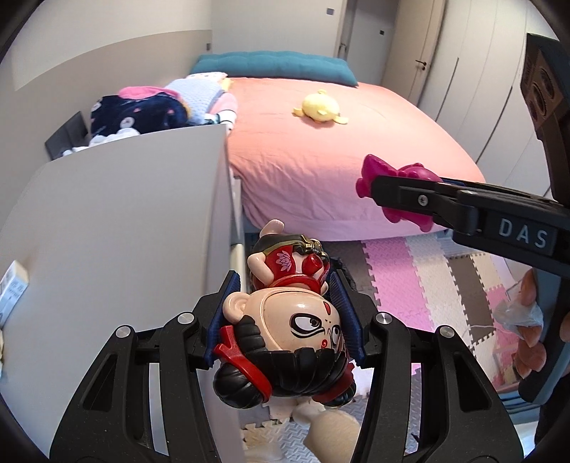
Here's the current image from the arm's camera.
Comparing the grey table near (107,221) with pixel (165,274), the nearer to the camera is pixel (165,274).
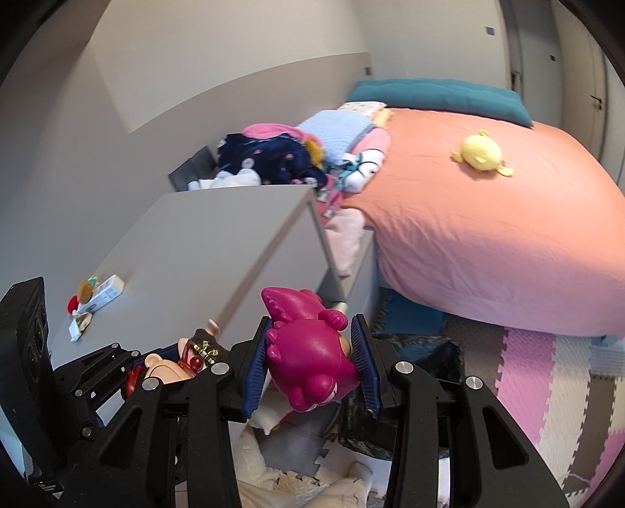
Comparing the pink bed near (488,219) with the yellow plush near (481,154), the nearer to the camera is the pink bed.
